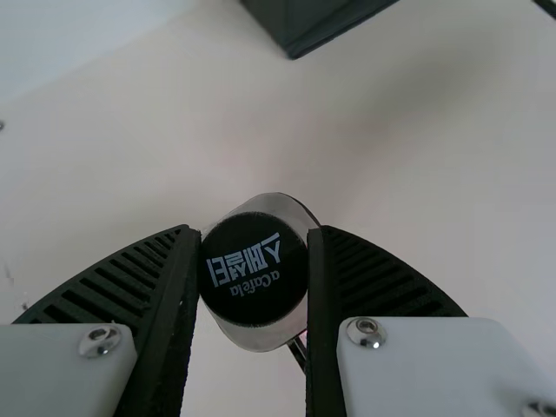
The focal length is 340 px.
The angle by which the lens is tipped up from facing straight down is 17°.
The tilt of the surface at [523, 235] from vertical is 90°.
